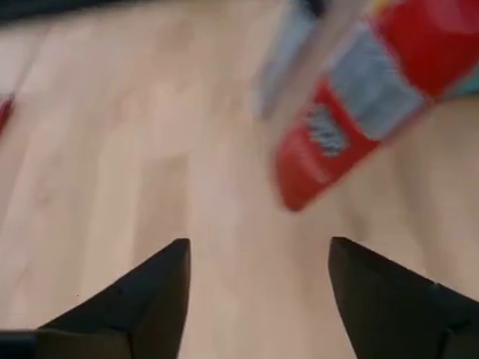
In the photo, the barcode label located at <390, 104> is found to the right of the gripper.
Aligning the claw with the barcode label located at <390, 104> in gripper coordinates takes 0.048m to the right and 0.041m up.
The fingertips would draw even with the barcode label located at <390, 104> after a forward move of 0.038m.
